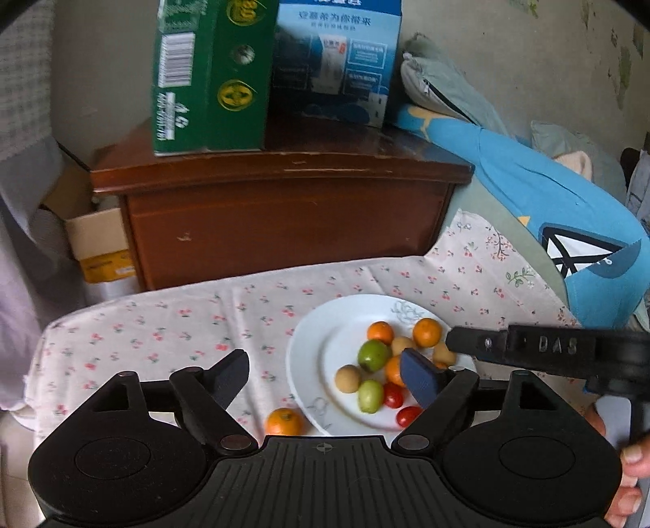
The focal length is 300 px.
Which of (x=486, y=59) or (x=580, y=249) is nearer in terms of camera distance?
(x=580, y=249)

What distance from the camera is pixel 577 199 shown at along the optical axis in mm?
251

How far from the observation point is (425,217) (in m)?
0.441

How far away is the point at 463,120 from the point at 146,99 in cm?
65.2

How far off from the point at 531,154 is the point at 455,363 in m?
0.289

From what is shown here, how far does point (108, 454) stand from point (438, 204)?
1.556ft

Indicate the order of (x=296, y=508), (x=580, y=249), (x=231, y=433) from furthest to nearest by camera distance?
(x=580, y=249) > (x=231, y=433) > (x=296, y=508)

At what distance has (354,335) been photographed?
33.2cm

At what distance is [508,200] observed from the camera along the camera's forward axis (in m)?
0.347

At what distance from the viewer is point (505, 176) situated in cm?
34.4

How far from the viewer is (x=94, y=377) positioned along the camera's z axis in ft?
0.765

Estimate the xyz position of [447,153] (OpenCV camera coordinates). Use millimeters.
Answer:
(192, -201, 422)

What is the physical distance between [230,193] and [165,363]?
0.629 ft

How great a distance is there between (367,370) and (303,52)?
52.2 cm

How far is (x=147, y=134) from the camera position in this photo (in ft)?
1.134

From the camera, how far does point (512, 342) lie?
0.455ft

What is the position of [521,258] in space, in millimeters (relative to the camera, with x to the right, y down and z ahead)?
(257, -29, 338)

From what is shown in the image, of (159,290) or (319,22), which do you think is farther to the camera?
(319,22)

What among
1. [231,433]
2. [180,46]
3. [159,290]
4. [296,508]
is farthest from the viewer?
[159,290]

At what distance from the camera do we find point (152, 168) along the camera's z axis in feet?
0.799

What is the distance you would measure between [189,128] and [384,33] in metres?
0.401

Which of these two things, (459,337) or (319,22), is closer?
(459,337)

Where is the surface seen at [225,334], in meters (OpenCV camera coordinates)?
(-0.108, 0.058, 0.311)
